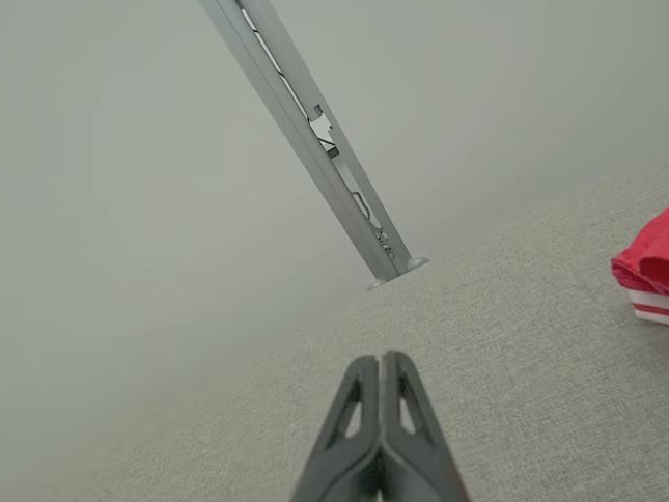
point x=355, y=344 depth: 426mm
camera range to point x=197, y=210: 802mm
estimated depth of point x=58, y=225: 826mm
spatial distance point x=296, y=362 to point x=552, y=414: 260mm
